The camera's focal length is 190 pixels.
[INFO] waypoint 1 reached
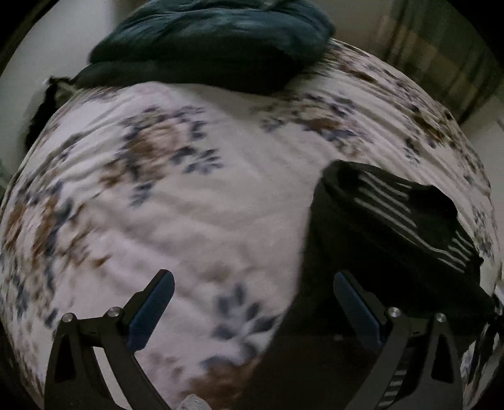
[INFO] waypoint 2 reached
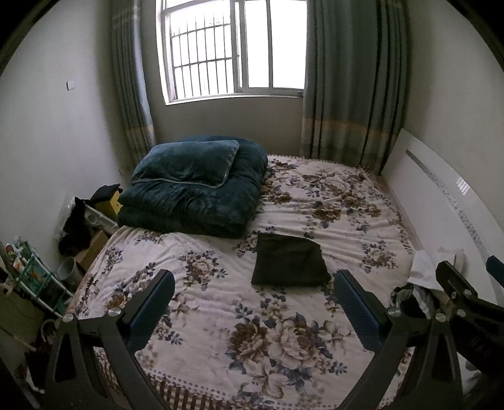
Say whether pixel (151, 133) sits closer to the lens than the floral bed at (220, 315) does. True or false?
false
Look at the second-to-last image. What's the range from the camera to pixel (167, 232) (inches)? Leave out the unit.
8.2
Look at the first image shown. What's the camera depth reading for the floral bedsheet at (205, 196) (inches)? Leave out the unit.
9.1
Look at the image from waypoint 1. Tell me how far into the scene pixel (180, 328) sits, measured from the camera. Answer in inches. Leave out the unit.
6.5
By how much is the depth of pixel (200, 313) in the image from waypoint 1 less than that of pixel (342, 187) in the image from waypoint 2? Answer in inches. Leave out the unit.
43.3
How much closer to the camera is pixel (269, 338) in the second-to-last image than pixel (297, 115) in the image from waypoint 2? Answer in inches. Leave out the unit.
55.1
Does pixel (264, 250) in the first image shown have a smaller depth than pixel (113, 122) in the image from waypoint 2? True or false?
true
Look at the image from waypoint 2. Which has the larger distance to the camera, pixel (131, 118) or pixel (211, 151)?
pixel (131, 118)
